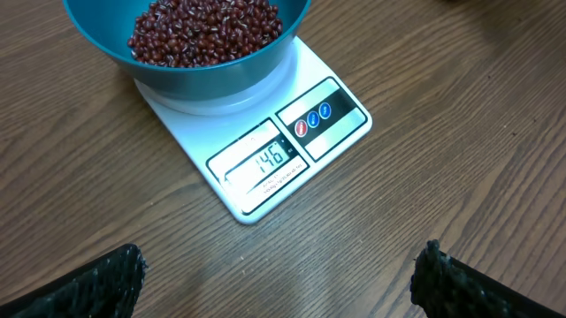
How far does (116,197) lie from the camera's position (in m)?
0.236

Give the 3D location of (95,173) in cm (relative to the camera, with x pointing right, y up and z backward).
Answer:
(-16.1, -1.1, -24.2)

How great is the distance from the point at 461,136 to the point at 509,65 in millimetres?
119

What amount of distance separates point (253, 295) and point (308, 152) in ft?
0.398

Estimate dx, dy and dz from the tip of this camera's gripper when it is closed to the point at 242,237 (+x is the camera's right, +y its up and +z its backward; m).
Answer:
(-0.033, -0.029, -0.137)

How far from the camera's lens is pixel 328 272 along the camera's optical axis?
0.227 meters

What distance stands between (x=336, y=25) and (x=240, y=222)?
240 mm

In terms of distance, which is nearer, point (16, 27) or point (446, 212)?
point (446, 212)

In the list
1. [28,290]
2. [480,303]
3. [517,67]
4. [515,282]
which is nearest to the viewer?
[480,303]

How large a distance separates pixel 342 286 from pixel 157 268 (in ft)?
0.471

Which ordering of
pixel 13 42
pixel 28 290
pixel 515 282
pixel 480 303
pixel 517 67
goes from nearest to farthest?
pixel 480 303 < pixel 28 290 < pixel 515 282 < pixel 13 42 < pixel 517 67

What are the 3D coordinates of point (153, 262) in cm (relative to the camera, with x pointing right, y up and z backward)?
(-10.1, -7.9, -22.1)

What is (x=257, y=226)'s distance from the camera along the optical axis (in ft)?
0.774

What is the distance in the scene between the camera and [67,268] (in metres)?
0.215

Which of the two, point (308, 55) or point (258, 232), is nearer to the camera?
point (258, 232)

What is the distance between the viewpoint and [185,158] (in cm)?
25.2

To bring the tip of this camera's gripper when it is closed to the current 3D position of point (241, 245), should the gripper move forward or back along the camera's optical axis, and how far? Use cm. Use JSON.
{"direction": "forward", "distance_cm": 13.4}

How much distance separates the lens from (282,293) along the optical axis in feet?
0.719

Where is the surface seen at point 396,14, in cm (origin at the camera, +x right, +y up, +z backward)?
(13.1, 17.0, -33.2)

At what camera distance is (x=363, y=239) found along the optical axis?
238 millimetres

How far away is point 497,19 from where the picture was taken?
0.340m

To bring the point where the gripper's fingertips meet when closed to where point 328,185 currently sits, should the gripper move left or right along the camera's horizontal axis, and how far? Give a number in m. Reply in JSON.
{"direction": "right", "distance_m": 0.039}

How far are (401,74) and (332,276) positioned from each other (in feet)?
0.704

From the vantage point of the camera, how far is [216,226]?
234 millimetres

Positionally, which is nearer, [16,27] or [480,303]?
[480,303]

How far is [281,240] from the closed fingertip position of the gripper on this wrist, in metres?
0.142

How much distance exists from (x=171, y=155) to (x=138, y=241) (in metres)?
0.075
